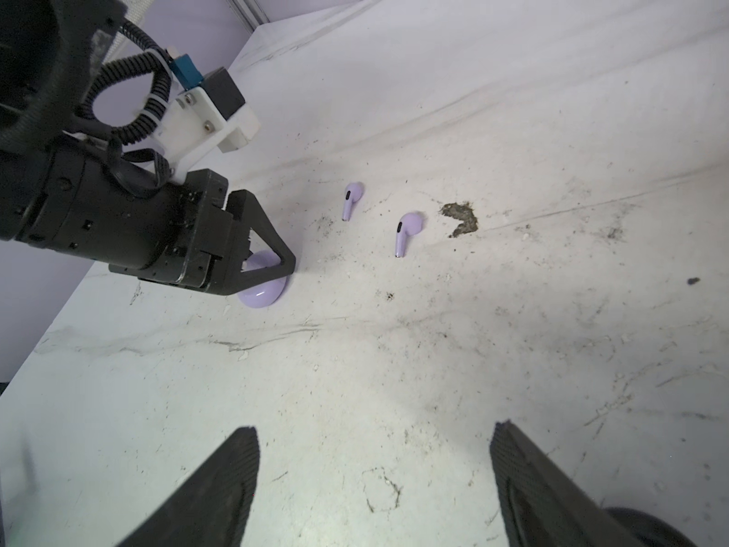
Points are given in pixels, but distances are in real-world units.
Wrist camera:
The straight-line distance between the spot at pixel x=667, y=245 and the spot at pixel x=610, y=373 is 0.07 m.
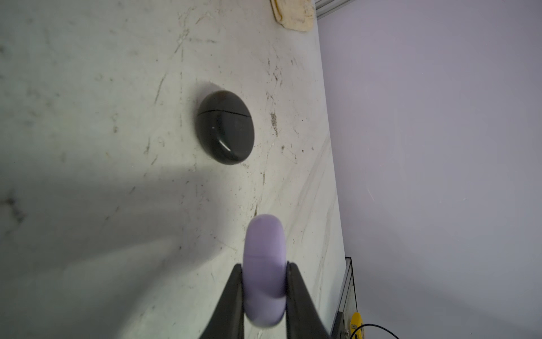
The straight-line distance between the spot at pixel x=103, y=113 and the spot at pixel x=53, y=291 is 0.07 m.
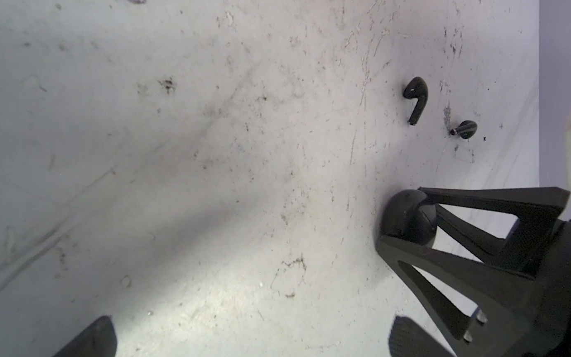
The straight-line distance between the spot at pixel x=338, y=159 and the spot at pixel x=165, y=319 is 0.12 m.
